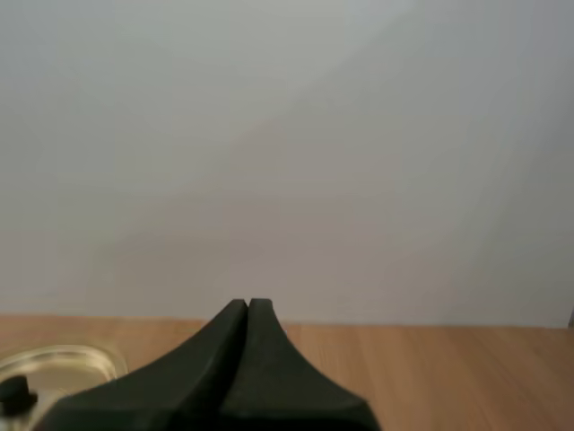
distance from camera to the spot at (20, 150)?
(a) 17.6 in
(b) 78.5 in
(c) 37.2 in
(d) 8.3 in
(a) 17.6 in
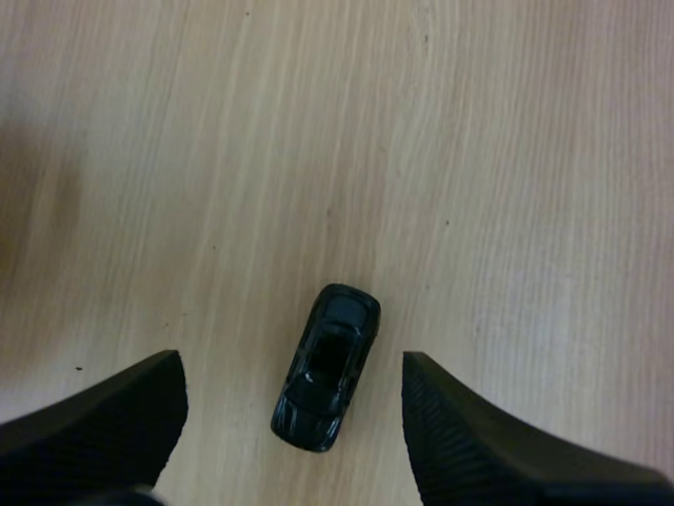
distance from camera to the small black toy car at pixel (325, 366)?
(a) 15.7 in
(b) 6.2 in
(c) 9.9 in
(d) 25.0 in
(b) 6.2 in
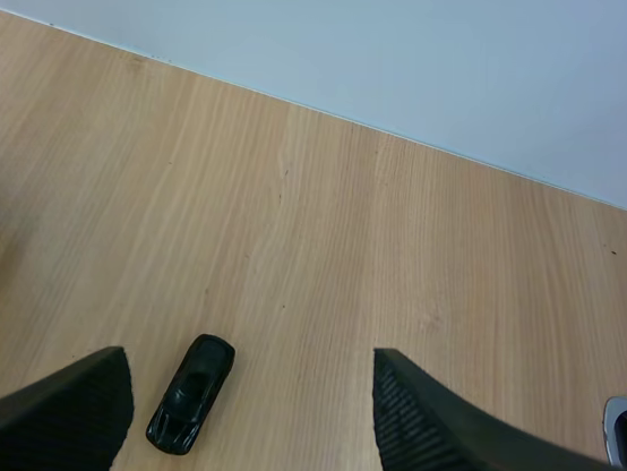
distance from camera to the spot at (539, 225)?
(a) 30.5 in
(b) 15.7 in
(b) 15.7 in
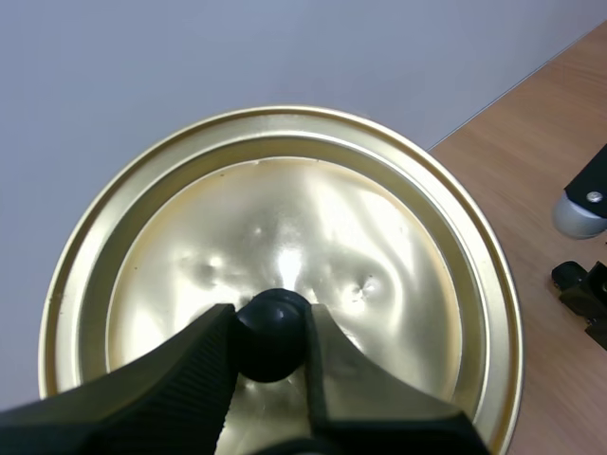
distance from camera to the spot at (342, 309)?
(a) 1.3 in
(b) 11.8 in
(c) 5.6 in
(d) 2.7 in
(c) 5.6 in
